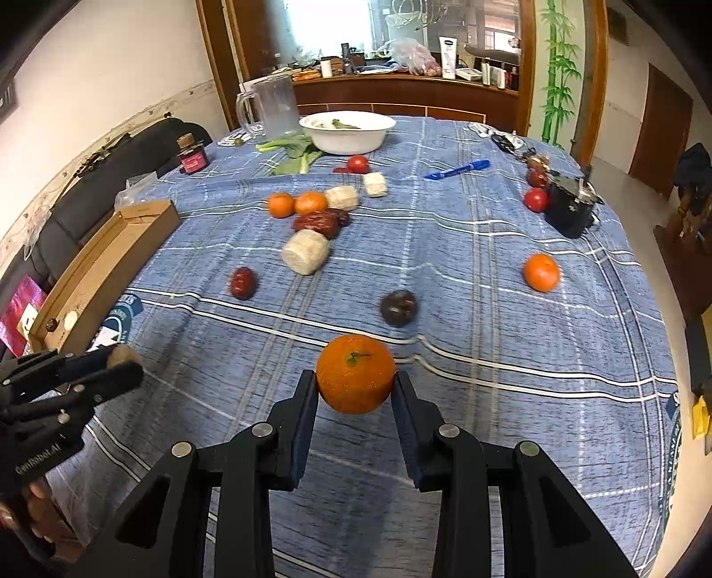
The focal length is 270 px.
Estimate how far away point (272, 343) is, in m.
0.195
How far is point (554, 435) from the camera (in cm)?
12.5
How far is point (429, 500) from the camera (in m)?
0.118
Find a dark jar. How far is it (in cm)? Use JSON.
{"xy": [194, 159], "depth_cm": 44.4}
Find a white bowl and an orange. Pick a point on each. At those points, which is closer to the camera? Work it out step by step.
White bowl: pixel (334, 141), depth ≈ 35.2 cm
Orange: pixel (354, 368), depth ≈ 10.5 cm
Comparison: 10.5 < 35.2
Answer: orange
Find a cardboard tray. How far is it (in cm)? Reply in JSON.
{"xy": [127, 239], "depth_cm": 34.0}
